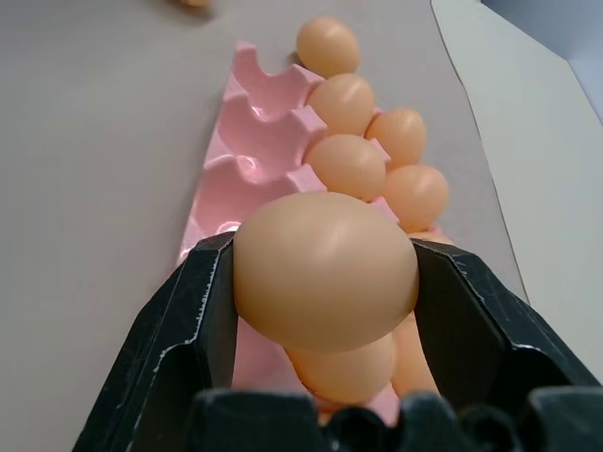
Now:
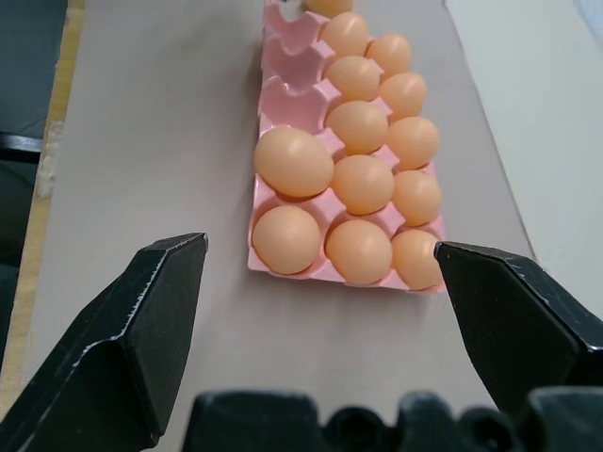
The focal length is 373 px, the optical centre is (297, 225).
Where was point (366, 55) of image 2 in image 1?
[367, 133]
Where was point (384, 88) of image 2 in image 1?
[390, 183]
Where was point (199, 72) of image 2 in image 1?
[119, 131]
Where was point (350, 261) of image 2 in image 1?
out of view
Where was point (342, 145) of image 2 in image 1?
hidden
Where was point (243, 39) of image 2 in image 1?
[201, 90]
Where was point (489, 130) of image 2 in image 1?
[511, 238]
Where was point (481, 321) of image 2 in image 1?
on the gripper
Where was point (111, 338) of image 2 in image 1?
on the gripper
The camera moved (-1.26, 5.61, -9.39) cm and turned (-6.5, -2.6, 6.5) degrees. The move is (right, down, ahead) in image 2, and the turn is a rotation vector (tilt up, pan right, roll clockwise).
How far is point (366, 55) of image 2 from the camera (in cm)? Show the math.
Match in image 1: (367, 133)
Lens distortion: small
Corrected for the turn = (367, 133) rotated by (6.5, 2.6, -6.5) degrees = (374, 77)
Disparity in y = 77 - 55 = 22 px
Pixels from centre = 77 - 225 = -148 px
Depth = (focal length * move down - pixels from centre * move ahead) / disparity = (373 * 5.61 - (-148) * (-9.39)) / 22 = (2092.53 - 1389.72) / 22 = 702.81 / 22 = 31.9 cm
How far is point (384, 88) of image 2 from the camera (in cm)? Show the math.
Match in image 1: (390, 183)
Lens distortion: small
Corrected for the turn = (390, 183) rotated by (6.5, 2.6, -6.5) degrees = (402, 127)
Disparity in y = 127 - 88 = 39 px
Pixels from centre = 127 - 225 = -98 px
Depth = (focal length * move down - pixels from centre * move ahead) / disparity = (373 * 5.61 - (-98) * (-9.39)) / 39 = (2092.53 - 920.22) / 39 = 1172.31 / 39 = 30.1 cm
